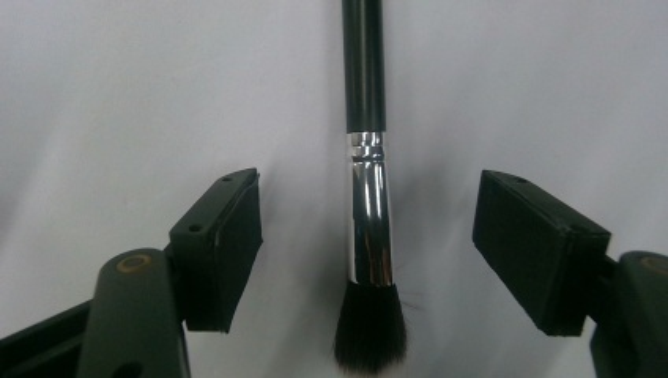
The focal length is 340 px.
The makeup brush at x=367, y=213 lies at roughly 4.1 inches from the camera.
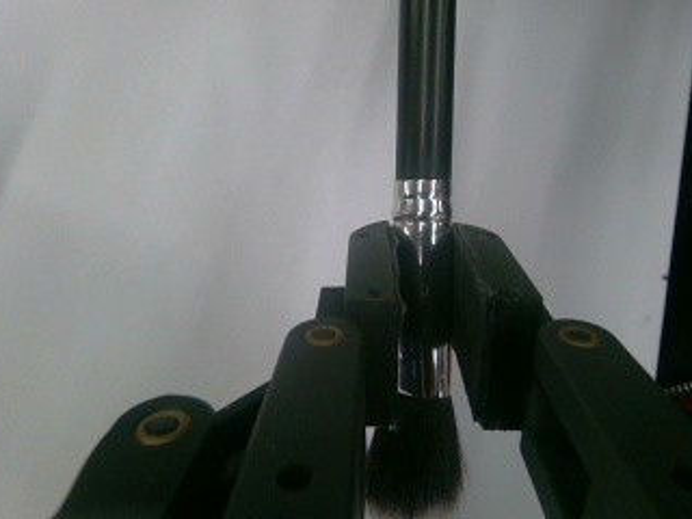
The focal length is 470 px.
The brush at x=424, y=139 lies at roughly 3.3 inches from the camera.
